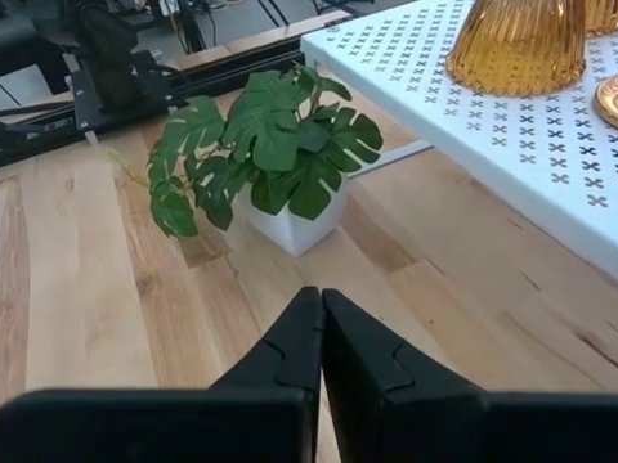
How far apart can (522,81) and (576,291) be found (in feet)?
0.51

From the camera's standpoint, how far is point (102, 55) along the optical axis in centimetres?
46.5

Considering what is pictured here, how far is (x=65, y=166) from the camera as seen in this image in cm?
47.6

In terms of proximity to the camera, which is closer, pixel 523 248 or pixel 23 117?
pixel 523 248

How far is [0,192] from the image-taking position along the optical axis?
452mm

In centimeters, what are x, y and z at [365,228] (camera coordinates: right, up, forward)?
(4.6, 0.3, 35.6)

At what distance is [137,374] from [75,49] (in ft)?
1.23

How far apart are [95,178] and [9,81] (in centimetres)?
43.7

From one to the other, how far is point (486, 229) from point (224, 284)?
0.21 metres

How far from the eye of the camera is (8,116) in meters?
0.56

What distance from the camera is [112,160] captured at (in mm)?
477

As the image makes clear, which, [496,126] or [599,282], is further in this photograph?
[599,282]

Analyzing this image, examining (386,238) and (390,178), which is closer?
(386,238)

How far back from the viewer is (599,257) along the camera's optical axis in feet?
0.50

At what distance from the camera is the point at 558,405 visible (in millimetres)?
37

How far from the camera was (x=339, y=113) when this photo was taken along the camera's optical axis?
0.891 ft

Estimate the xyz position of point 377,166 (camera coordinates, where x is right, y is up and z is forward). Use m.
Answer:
(0.065, 0.062, 0.411)

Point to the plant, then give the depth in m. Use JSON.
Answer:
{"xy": [262, 145], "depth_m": 0.240}
